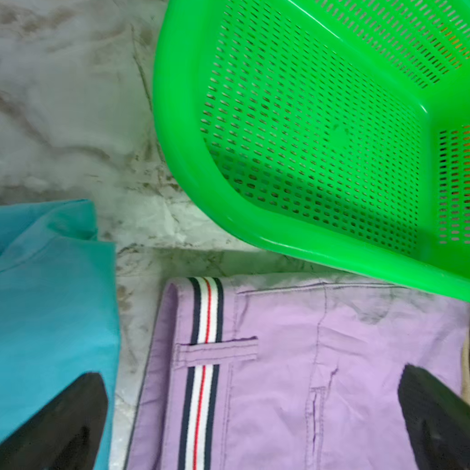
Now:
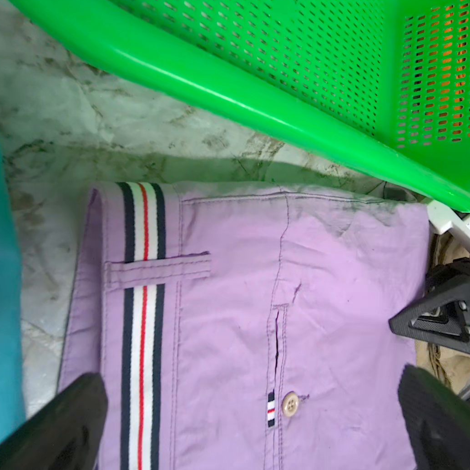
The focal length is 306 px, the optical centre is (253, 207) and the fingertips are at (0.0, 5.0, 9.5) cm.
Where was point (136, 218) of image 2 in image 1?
[202, 308]
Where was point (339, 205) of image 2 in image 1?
[377, 292]
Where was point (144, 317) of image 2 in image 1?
[201, 393]
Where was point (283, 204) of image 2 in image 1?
[321, 294]
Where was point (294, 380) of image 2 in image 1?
[330, 466]
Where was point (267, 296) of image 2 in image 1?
[306, 379]
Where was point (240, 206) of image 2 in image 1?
[284, 297]
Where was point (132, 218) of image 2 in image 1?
[199, 308]
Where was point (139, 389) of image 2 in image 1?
[193, 459]
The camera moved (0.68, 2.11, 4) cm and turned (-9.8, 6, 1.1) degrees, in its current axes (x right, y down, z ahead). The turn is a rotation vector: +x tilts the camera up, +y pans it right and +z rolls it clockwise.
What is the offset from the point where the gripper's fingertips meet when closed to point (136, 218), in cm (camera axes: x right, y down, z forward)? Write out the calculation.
Same point in image 1: (202, 308)
Lens distortion: small, but non-square pixels can throw off triangulation
Depth: about 14.5 cm
Right of the camera = (x - centre x) * depth / focal length = (136 - 253) * 14.5 / 306 = -5.5 cm
Down from the camera = (y - centre y) * depth / focal length = (218 - 207) * 14.5 / 306 = 0.5 cm
Offset = (right, down, depth) - fingertips = (-5.5, 0.5, 14.5) - (0.0, 5.0, 9.5) = (-5.5, -4.5, 5.0) cm
Between the fingers? no
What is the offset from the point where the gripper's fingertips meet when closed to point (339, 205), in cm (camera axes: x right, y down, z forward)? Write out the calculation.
Same point in image 1: (377, 292)
Lens distortion: small, but non-square pixels can throw off triangulation
Depth: about 23.1 cm
Right of the camera = (x - centre x) * depth / focal length = (339 - 253) * 23.1 / 306 = 6.5 cm
Down from the camera = (y - centre y) * depth / focal length = (205 - 207) * 23.1 / 306 = -0.2 cm
Offset = (right, down, depth) - fingertips = (6.5, -0.2, 23.1) - (0.0, 5.0, 9.5) = (6.5, -5.2, 13.6) cm
Between the fingers? no
